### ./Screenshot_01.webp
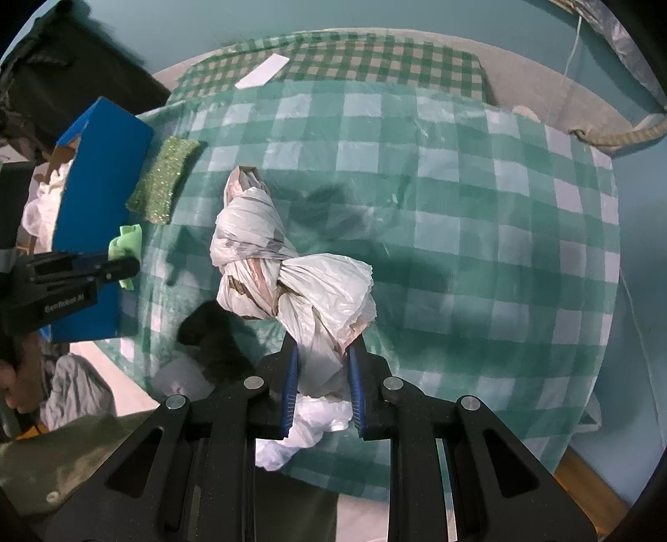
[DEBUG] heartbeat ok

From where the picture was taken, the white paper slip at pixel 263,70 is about 64.8 centimeters away.
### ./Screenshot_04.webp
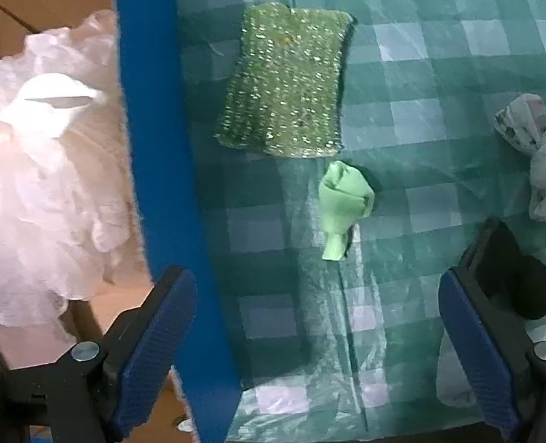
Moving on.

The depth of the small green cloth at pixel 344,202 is 23.0 centimeters.
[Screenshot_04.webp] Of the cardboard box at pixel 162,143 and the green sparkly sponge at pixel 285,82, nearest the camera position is the cardboard box.
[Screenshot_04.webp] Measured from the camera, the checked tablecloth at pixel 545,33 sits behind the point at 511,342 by 16.0 centimeters.
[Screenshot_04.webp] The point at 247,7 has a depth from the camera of 25.9 centimeters.
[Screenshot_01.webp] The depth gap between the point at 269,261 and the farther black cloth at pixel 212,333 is 6.5 centimeters.
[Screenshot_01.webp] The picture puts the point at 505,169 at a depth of 16.6 centimeters.
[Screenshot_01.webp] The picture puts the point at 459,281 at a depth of 17.1 centimeters.
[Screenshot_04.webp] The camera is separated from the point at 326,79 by 24.4 centimeters.
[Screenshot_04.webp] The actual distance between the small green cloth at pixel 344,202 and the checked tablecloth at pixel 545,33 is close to 21.9 centimeters.
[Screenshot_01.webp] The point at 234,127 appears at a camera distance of 23.7 centimeters.
